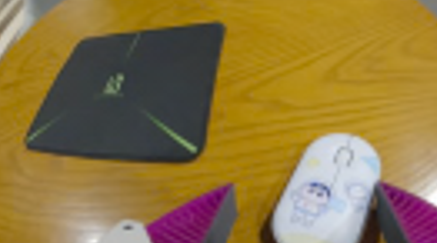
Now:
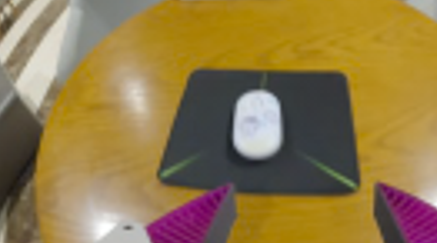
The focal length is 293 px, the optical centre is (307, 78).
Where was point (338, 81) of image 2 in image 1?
[214, 31]
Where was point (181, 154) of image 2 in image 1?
[46, 119]
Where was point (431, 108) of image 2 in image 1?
[334, 51]
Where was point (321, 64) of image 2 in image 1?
[203, 18]
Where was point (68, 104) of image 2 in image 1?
out of view
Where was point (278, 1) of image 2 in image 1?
out of view
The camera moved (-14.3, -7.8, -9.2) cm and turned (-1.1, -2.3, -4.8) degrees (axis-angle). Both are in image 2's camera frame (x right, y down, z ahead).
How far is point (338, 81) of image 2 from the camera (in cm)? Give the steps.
Match in image 1: (214, 31)
Lens distortion: too large to triangulate
Depth ~ 44.1 cm
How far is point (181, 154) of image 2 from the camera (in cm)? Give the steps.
Match in image 1: (46, 119)
Lens distortion: too large to triangulate
Depth ~ 33.9 cm
